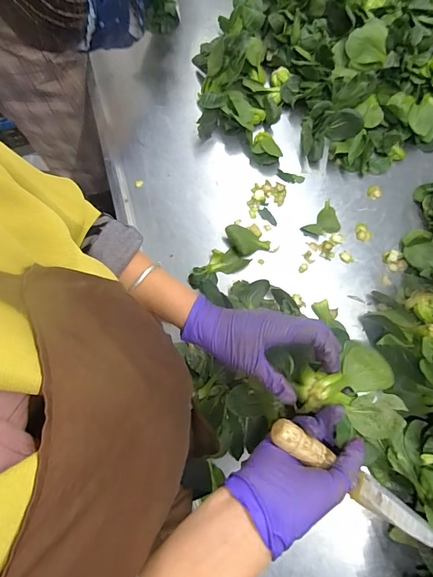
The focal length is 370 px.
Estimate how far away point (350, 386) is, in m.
0.363
